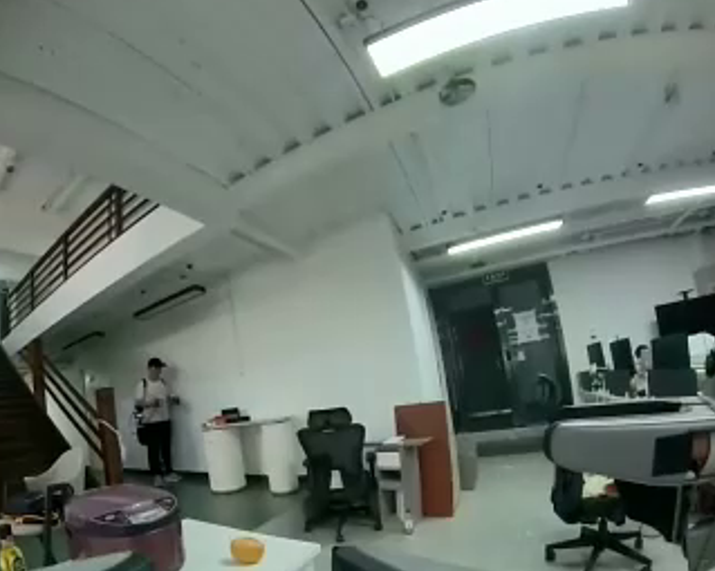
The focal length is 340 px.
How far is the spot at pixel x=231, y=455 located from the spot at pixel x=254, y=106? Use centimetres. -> 310.0 centimetres.
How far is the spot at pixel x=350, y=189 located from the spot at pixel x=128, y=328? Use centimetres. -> 366.6 centimetres.
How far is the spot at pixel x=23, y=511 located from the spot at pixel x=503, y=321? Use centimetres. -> 571.2 centimetres.
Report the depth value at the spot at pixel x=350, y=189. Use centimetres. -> 305.1 centimetres.
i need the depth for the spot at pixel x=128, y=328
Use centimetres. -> 416.6 centimetres.
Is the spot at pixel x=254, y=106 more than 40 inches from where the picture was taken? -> Yes.
